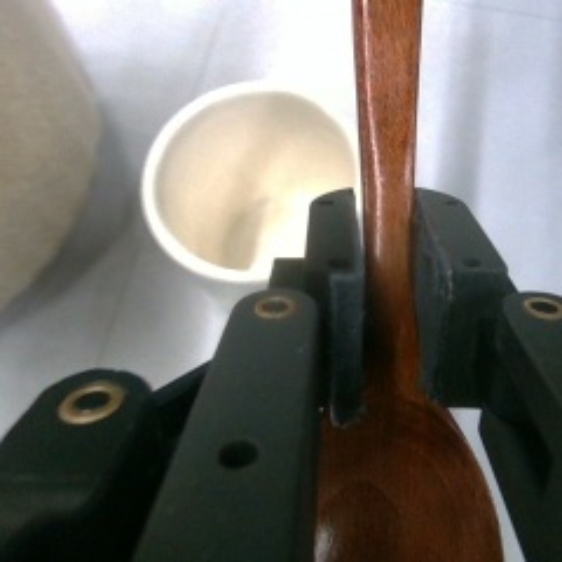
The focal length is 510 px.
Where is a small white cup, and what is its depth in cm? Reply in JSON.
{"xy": [251, 151], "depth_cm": 17.5}
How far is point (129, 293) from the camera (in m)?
0.205
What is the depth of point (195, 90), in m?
0.234
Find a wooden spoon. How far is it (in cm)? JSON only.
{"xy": [406, 509], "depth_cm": 9.4}
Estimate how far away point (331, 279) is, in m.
0.084
